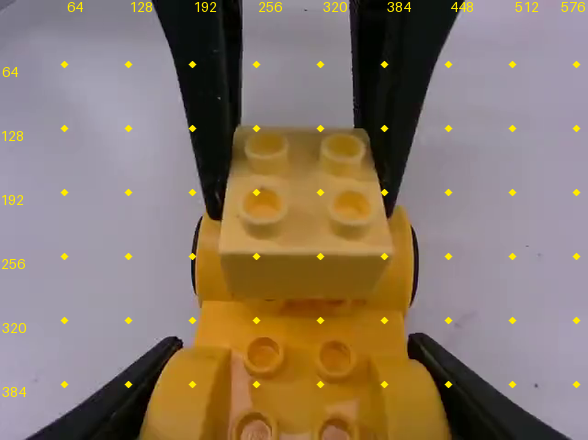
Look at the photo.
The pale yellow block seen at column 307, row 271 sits 7.0 cm from the camera.
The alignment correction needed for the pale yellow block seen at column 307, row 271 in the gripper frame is 0.2 cm to the right and 3.4 cm up.
